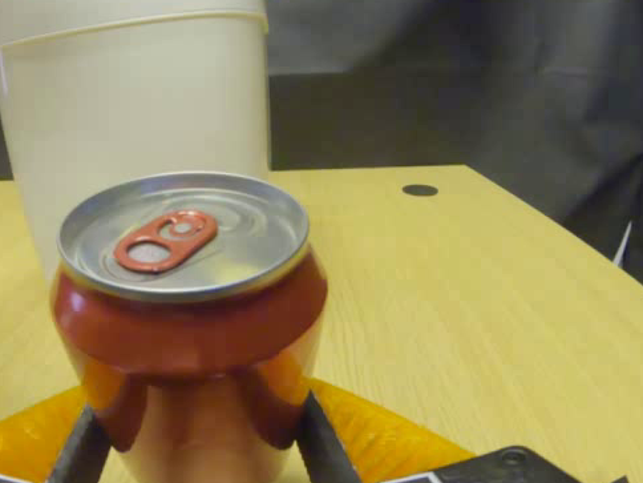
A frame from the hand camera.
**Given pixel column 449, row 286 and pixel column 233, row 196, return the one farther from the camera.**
Pixel column 449, row 286

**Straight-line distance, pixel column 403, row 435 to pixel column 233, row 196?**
9.2cm

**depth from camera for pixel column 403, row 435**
11.2cm

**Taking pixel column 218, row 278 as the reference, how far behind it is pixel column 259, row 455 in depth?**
3.6cm

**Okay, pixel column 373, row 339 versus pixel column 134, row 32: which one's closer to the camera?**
Pixel column 134, row 32

